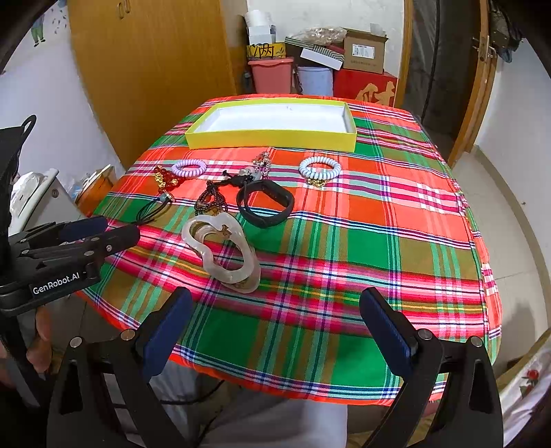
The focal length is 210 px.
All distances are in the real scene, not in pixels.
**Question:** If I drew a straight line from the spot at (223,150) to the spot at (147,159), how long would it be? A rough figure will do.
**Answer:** 17 centimeters

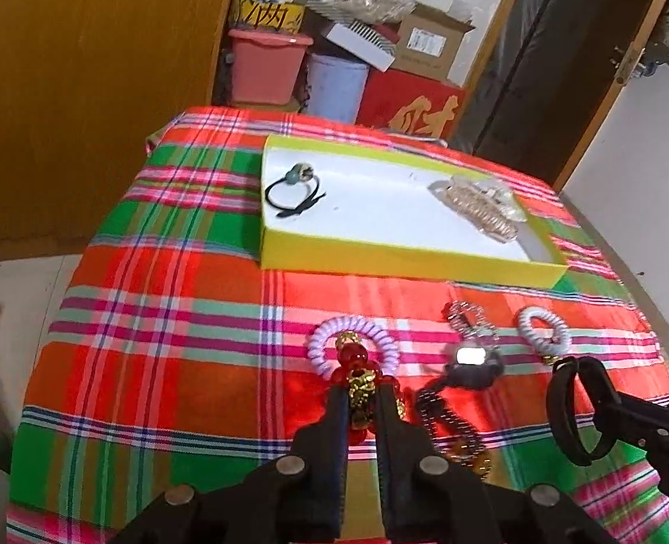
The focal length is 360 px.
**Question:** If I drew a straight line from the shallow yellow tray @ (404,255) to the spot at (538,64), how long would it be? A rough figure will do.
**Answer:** 201 centimeters

